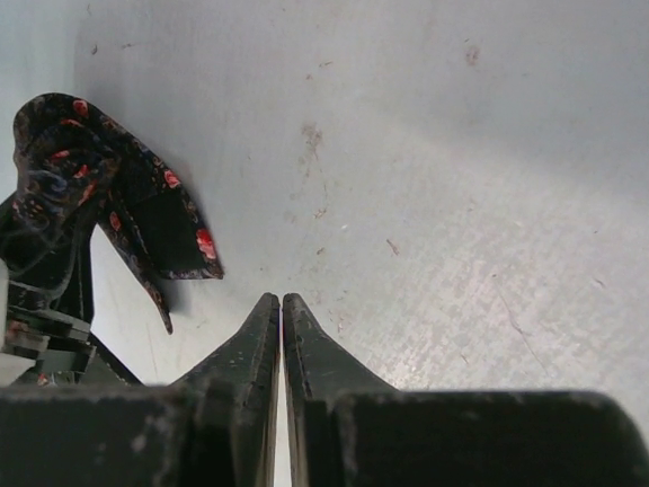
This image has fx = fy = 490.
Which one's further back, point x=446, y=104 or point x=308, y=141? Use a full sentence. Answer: For point x=446, y=104 versus point x=308, y=141, the deeper object is point x=308, y=141.
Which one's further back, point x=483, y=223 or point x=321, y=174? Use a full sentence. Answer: For point x=483, y=223 versus point x=321, y=174, the deeper object is point x=321, y=174.
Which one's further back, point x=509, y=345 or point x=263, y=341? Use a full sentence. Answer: For point x=509, y=345 versus point x=263, y=341, the deeper object is point x=509, y=345.
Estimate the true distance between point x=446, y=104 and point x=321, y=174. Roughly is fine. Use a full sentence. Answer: The direct distance between point x=446, y=104 and point x=321, y=174 works out to 6 cm.
